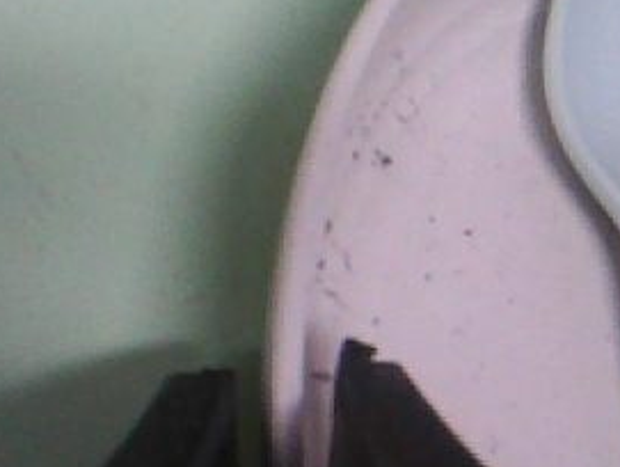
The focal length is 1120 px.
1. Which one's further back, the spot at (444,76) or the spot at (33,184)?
the spot at (444,76)
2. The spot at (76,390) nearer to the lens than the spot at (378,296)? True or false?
true
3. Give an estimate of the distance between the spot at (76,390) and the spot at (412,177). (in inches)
around 2.2 inches
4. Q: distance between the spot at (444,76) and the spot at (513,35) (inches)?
around 0.7 inches
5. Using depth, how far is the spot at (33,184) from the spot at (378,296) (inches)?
around 1.9 inches
